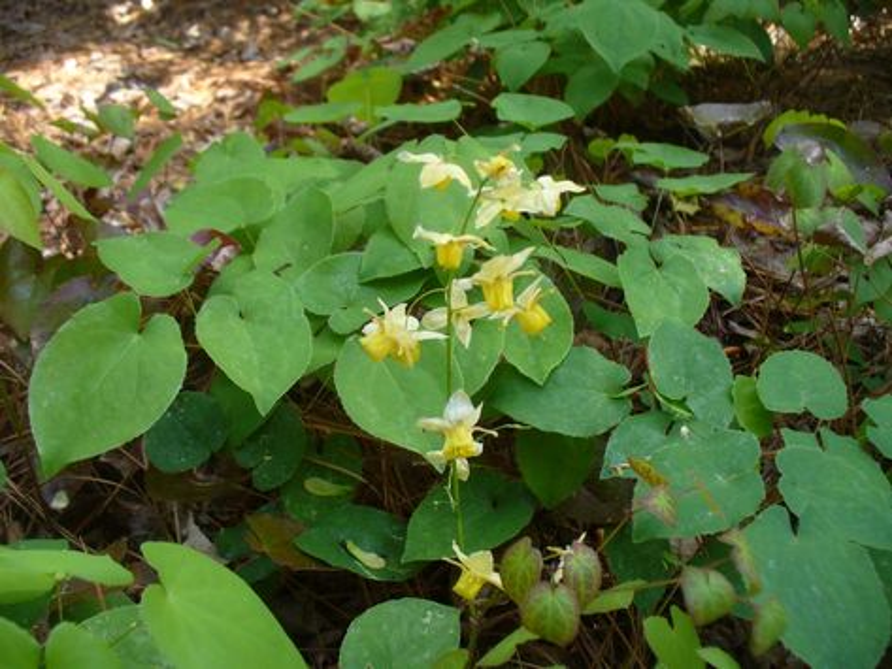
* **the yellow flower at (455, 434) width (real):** 2.0 cm
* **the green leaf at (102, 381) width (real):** 4.2 cm
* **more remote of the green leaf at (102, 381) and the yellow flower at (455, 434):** The green leaf
